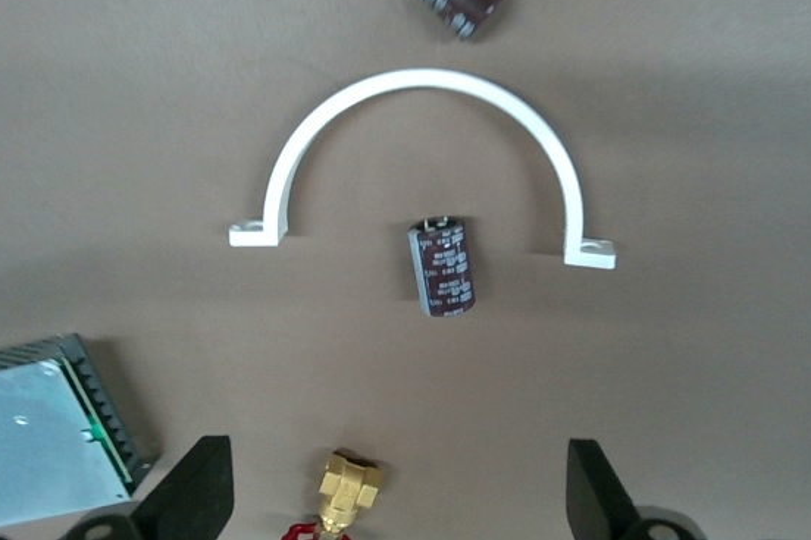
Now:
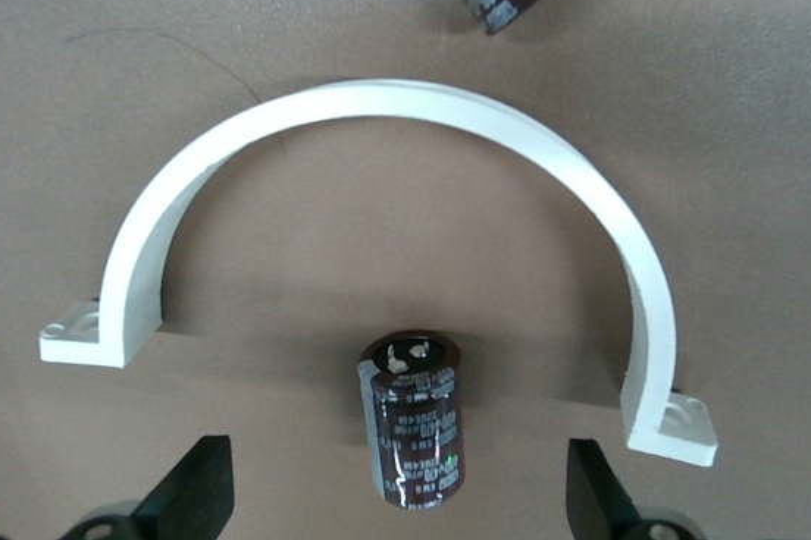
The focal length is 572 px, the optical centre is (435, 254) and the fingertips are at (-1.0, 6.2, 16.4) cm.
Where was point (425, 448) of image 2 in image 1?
[450, 273]
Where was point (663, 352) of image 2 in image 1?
[573, 204]
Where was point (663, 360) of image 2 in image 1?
[576, 210]
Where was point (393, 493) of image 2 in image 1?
[434, 307]
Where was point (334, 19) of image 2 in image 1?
[380, 43]
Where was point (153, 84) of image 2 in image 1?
[285, 87]
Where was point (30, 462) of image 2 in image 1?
[205, 338]
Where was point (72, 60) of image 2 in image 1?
[240, 79]
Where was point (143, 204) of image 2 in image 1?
[286, 149]
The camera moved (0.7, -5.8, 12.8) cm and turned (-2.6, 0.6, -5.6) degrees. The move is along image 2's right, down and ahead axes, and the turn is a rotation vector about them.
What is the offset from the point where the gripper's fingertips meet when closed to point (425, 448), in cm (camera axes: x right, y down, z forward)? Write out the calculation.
Match in image 1: (450, 273)
Lens distortion: small
With the camera's turn undone = (450, 273) rotated by (2.6, -0.6, 5.6) degrees = (443, 248)
Parallax in y = 248 - 448 = -200 px
Pixels from centre = 248 - 254 = -6 px
Depth = (focal length × move down - pixels from centre × move ahead) / parallax = (572 × (-5.8) - (-6) × 12.8) / (-200) = (-3317.6 - (-76.8)) / (-200) = -3240.8 / (-200) = 16.2 cm
Right of the camera = (x - centre x) × depth / focal length = (425 - 435) × 16.2 / 572 = -0.3 cm
Down from the camera = (y - centre y) × depth / focal length = (448 - 254) × 16.2 / 572 = 5.5 cm
Offset = (right, down, depth) - fingertips = (-0.3, 5.5, 16.2) - (-1.0, 6.2, 16.4) = (0.7, -0.7, -0.2) cm
Would the fingertips close on that exact spot? yes
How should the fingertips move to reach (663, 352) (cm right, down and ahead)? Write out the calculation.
Match in image 1: (573, 204)
Lens distortion: small
With the camera's turn undone = (573, 204) rotated by (2.6, -0.6, 5.6) degrees = (573, 191)
Parallax in y = 191 - 352 = -161 px
Pixels from centre = 191 - 254 = -63 px
Depth = (focal length × move down - pixels from centre × move ahead) / parallax = (572 × (-5.8) - (-63) × 12.8) / (-161) = (-3317.6 - (-806.4)) / (-161) = -2511.2 / (-161) = 15.6 cm
Right of the camera = (x - centre x) × depth / focal length = (663 - 435) × 15.6 / 572 = 6.2 cm
Down from the camera = (y - centre y) × depth / focal length = (352 - 254) × 15.6 / 572 = 2.7 cm
Offset = (right, down, depth) - fingertips = (6.2, 2.7, 15.6) - (-1.0, 6.2, 16.4) = (7.2, -3.5, -0.8) cm
Would the fingertips close on that exact spot? no
